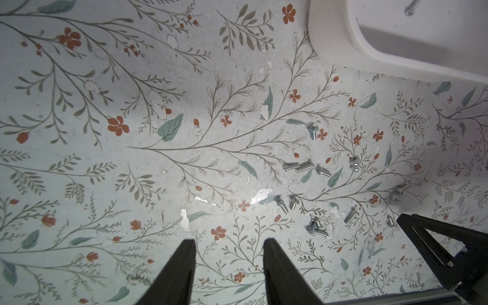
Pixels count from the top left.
1. Fingertips to the storage box near [337, 39]: how far, in inches? Digits only.
7.0
